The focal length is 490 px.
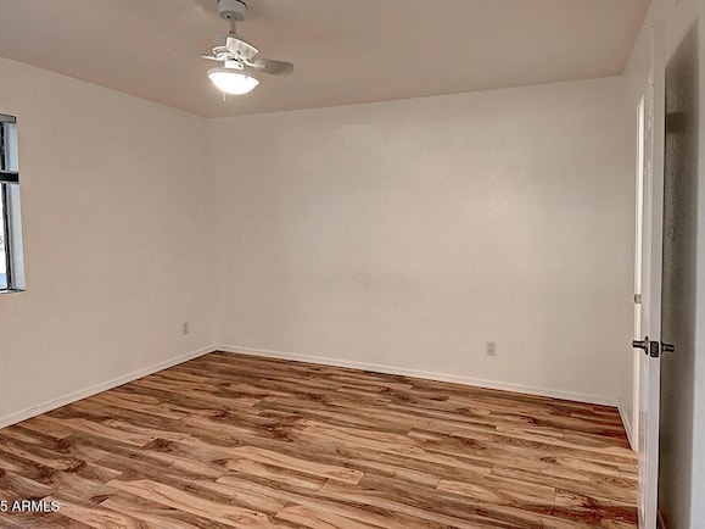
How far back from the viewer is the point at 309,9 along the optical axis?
2446 millimetres

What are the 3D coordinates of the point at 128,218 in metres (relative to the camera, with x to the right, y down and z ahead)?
(-1.94, -0.39, 4.25)

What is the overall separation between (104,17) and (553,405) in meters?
3.85

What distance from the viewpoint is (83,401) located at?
12.5ft

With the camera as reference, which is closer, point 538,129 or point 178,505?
point 178,505

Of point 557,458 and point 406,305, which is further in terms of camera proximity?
point 406,305

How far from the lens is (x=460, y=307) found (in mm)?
4147

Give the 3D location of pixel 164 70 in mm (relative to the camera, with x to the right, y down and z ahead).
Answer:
(-1327, -1375, 3475)

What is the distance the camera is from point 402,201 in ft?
14.1

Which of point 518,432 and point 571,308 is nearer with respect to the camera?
point 518,432

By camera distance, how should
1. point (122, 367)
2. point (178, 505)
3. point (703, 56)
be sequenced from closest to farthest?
point (703, 56) < point (178, 505) < point (122, 367)

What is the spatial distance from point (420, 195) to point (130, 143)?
255 cm

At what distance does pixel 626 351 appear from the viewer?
10.5ft

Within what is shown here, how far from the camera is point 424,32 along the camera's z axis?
273 centimetres

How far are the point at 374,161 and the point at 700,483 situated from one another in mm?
3388

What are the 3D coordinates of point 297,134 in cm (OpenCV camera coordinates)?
(-52, -124, 469)

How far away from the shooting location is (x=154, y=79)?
3721mm

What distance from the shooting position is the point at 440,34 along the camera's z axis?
9.08 ft

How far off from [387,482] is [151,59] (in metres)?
3.01

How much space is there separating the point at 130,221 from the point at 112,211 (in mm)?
200

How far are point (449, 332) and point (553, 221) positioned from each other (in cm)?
125

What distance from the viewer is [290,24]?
2644 millimetres

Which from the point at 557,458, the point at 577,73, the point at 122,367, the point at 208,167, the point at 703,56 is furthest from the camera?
the point at 208,167
